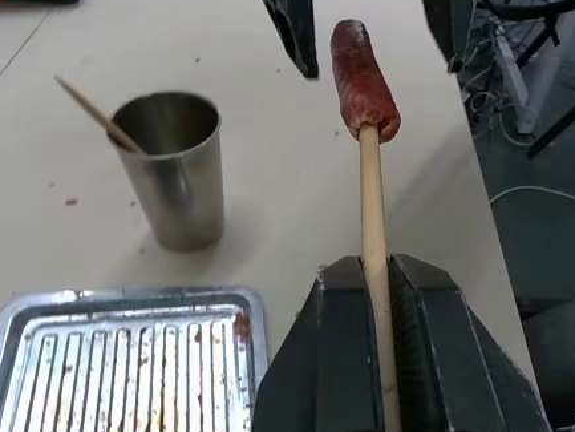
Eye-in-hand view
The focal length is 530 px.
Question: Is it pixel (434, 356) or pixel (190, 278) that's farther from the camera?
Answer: pixel (190, 278)

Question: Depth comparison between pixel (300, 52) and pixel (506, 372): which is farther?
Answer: pixel (300, 52)

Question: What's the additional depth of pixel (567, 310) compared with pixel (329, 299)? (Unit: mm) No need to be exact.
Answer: 353

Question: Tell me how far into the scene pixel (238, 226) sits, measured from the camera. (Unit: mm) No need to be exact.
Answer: 339

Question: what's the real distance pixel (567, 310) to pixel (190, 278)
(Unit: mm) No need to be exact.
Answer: 325

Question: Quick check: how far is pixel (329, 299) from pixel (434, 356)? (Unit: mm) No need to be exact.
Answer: 18

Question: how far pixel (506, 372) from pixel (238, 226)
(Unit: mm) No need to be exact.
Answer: 283

